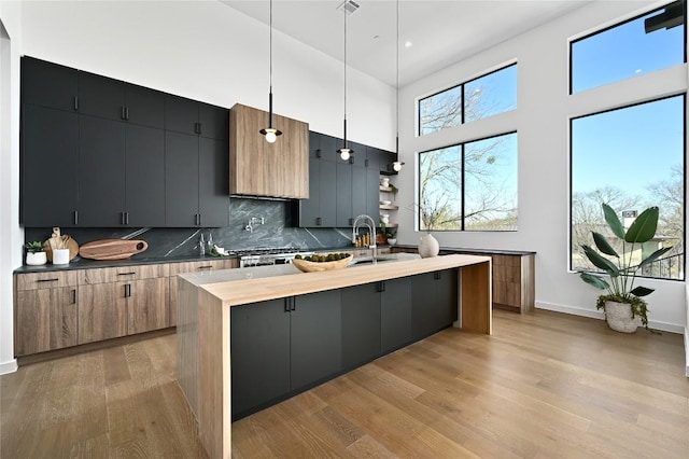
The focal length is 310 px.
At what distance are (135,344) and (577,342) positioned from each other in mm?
4579

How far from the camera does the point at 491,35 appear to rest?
4.75m

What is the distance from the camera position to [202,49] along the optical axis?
4047 millimetres

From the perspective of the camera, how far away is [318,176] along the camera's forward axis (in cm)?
506

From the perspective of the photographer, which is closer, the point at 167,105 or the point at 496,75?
the point at 167,105

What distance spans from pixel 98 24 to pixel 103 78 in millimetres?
666

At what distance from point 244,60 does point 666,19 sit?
17.5ft

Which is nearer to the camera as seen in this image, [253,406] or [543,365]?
[253,406]

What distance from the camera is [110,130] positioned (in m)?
3.24

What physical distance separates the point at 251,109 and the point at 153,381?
3.23 meters

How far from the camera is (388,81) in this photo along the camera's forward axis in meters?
6.36

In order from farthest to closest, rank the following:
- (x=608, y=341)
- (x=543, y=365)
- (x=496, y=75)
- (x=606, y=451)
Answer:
1. (x=496, y=75)
2. (x=608, y=341)
3. (x=543, y=365)
4. (x=606, y=451)

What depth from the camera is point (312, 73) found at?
5258 mm

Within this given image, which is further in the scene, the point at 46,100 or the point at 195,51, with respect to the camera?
the point at 195,51

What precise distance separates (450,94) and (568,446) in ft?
18.4

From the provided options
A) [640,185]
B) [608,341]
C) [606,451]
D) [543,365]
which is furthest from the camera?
[640,185]

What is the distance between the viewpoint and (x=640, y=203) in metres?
3.74

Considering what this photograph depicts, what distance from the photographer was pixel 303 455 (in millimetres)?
1579

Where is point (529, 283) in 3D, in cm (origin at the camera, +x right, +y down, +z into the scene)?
(268, 79, 443)

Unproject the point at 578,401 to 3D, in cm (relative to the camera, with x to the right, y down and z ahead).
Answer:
(158, 116, 205)

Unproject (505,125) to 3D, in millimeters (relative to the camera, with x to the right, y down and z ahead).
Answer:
(2584, -1668, 4902)

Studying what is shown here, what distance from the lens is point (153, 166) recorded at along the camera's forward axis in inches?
138

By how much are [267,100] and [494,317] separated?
4510mm
